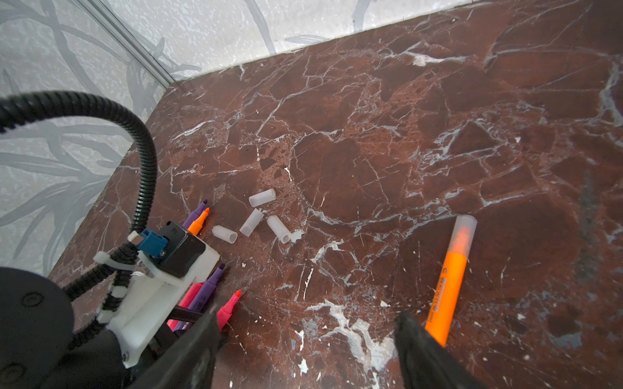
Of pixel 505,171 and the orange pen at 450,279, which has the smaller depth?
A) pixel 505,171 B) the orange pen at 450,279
B) the orange pen at 450,279
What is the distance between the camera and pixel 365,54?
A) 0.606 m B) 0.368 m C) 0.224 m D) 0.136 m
B) 0.368 m
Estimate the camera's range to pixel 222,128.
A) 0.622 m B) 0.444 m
B) 0.444 m
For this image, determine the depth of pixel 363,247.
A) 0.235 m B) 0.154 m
A) 0.235 m
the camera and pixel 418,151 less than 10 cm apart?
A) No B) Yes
A) No
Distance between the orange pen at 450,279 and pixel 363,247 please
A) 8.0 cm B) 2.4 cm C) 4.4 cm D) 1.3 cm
A) 8.0 cm
